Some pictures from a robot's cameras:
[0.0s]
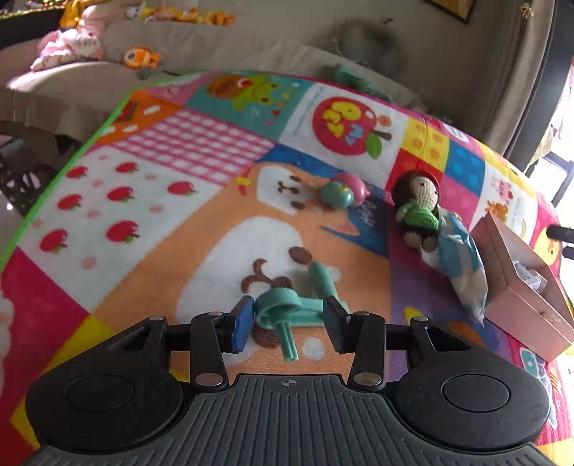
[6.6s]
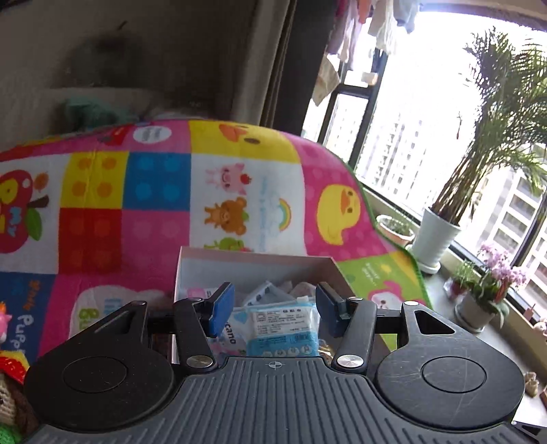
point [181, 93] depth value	35.3 in
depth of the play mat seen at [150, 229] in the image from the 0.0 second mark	8.1 in
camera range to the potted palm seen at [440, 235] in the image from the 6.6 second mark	54.9 in
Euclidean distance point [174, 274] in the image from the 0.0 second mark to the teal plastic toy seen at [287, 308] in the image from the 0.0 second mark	3.3 in
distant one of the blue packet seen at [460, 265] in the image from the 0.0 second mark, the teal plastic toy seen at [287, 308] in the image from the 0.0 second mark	the blue packet
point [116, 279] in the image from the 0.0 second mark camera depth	6.2 in
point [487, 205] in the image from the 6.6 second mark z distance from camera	55.1 in
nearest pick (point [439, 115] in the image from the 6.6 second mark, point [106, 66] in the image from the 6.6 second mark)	point [106, 66] in the image from the 6.6 second mark
